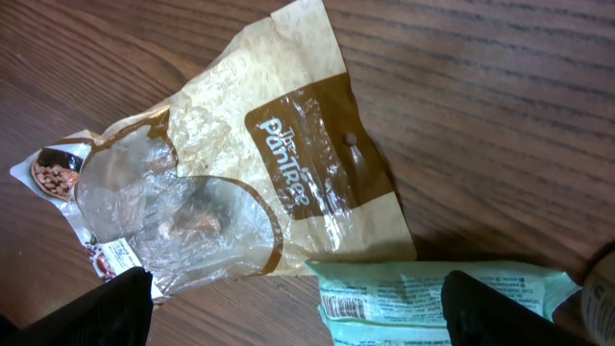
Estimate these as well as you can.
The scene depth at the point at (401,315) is 0.156 metres.
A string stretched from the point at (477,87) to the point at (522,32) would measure 0.028 metres.
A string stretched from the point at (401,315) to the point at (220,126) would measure 0.140 metres.
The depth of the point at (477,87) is 0.146 metres.
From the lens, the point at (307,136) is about 0.168 metres away.
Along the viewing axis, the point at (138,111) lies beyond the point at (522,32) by 0.088 metres.
